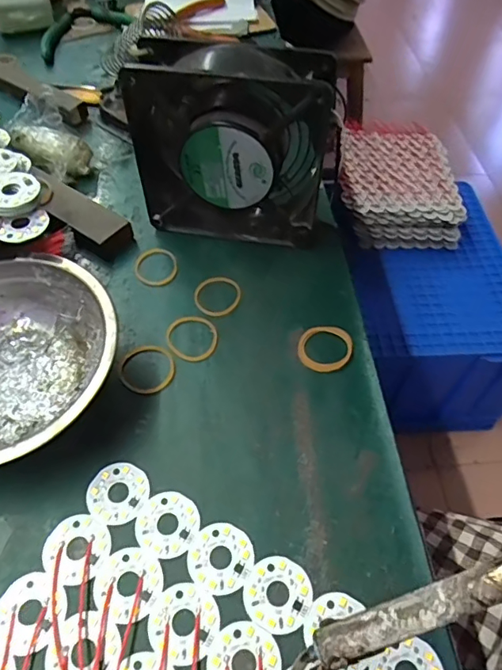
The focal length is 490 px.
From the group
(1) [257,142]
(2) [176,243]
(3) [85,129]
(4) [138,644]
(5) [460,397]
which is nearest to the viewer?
(4) [138,644]

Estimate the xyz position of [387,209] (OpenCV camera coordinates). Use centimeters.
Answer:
(26.6, -24.5, 94.8)

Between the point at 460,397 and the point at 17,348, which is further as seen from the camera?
the point at 460,397

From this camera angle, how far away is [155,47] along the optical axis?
0.29m

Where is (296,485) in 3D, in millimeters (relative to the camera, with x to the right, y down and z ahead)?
(24, 79, 254)

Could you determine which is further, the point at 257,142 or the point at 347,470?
the point at 257,142

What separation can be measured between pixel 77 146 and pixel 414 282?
0.77m

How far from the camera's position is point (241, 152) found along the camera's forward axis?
0.976 ft

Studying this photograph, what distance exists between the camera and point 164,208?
0.35m

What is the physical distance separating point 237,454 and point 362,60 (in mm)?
1126

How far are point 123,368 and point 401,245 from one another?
0.86m

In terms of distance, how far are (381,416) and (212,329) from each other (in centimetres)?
11.6

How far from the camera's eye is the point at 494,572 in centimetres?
16.9

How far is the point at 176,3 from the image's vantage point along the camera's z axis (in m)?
0.59

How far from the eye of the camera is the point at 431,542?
1.170ft

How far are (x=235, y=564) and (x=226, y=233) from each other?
226 millimetres

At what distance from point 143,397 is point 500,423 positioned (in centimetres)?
101.5

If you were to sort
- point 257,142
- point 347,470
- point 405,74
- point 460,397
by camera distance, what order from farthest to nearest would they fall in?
point 405,74 > point 460,397 > point 257,142 > point 347,470

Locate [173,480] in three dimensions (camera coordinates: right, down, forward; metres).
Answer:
(-0.041, 0.076, 0.253)

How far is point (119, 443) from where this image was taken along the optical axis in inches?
10.43

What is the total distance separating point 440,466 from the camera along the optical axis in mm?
1056

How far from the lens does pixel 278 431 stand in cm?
27.2

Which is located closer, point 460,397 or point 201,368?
point 201,368
